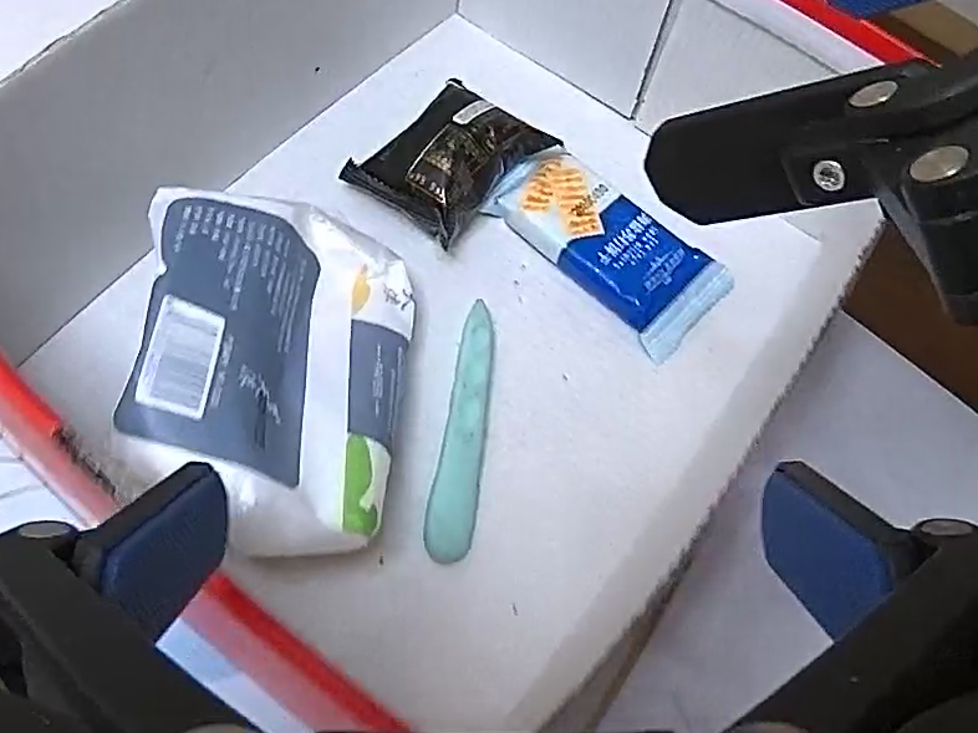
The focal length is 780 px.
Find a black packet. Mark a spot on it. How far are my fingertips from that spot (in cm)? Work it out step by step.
Where the fingertips would meet: pixel (491, 462), depth ≈ 13.1 cm
Black packet: pixel (439, 172), depth ≈ 30.5 cm
Forward = object depth - fingertip depth = 30.5 - 13.1 = 17.4 cm
Right of the fingertips ≈ -2.1 cm
Down from the fingertips ≈ -7.0 cm
Total distance = √(forward² + right² + down²) = √(17.4² + (-2.1)² + (-7.0)²) = 18.9 cm
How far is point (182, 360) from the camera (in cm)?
21.7
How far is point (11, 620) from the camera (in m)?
0.067
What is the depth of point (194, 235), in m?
0.244
